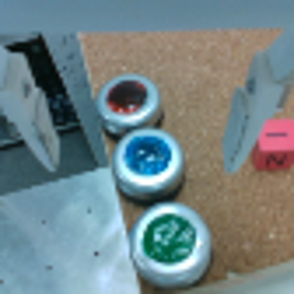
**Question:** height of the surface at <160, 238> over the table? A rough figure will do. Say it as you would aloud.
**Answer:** Thirty-seven millimetres.

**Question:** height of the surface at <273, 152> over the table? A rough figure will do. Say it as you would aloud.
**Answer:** Thirty-two millimetres.

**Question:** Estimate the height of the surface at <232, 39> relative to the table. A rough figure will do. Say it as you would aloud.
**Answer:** Zero millimetres.

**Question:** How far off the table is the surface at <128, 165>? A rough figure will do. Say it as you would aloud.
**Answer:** Forty-one millimetres.

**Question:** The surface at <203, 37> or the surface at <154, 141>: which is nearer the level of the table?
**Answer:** The surface at <203, 37>.

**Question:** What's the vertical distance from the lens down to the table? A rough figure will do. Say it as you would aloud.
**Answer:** Three hundred twenty-seven millimetres.

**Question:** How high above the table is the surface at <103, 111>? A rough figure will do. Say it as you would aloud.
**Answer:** Thirty-seven millimetres.

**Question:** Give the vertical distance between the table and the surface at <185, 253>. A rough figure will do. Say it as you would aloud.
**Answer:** Thirty-six millimetres.

